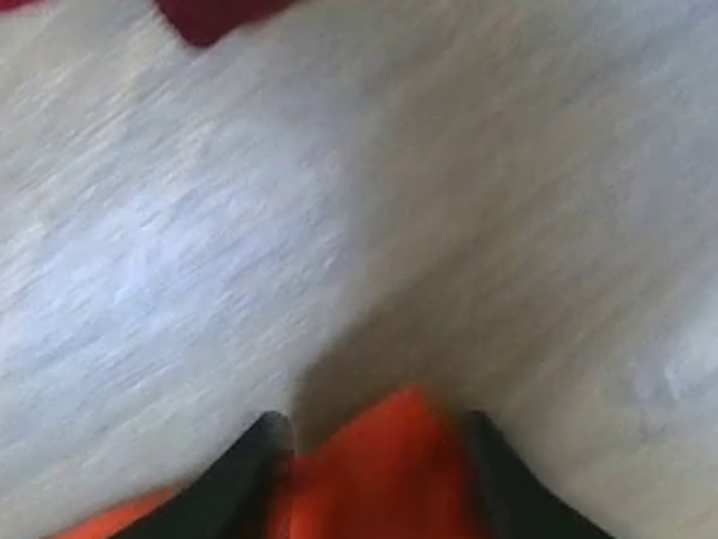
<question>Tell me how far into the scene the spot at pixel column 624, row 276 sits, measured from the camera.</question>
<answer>From the lens, the spot at pixel column 624, row 276 is about 144 millimeters away.</answer>
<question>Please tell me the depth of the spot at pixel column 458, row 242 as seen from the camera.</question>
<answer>The camera is separated from the spot at pixel column 458, row 242 by 147 millimeters.</answer>
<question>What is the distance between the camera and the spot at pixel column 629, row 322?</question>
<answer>Measured from the camera, the spot at pixel column 629, row 322 is 146 millimeters away.</answer>
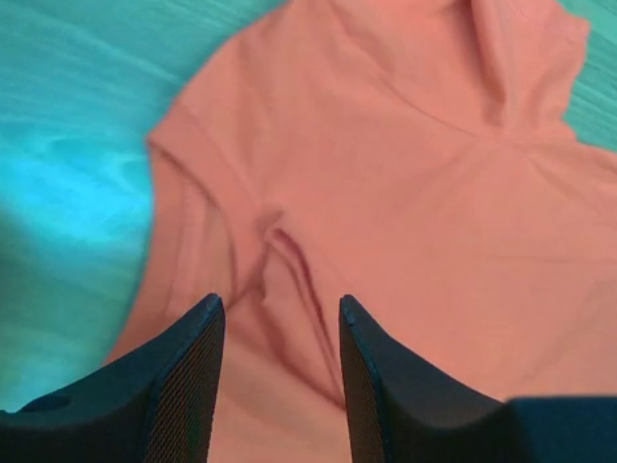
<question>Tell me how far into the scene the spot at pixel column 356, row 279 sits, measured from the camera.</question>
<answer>From the lens, the spot at pixel column 356, row 279 is about 304 millimeters away.</answer>
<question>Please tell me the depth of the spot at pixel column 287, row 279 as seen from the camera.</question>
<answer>The camera is separated from the spot at pixel column 287, row 279 by 291 millimeters.</answer>
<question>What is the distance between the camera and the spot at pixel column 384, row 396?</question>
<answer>Measured from the camera, the spot at pixel column 384, row 396 is 78 millimeters away.</answer>
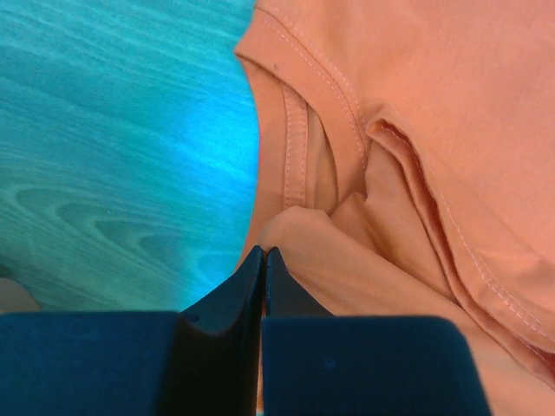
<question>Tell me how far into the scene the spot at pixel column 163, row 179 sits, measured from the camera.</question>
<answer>From the lens, the spot at pixel column 163, row 179 is about 188 millimeters away.</answer>
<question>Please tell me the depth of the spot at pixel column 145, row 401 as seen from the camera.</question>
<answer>The camera is separated from the spot at pixel column 145, row 401 by 29 millimeters.</answer>
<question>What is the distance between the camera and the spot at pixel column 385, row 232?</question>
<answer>Measured from the camera, the spot at pixel column 385, row 232 is 170 millimeters away.</answer>
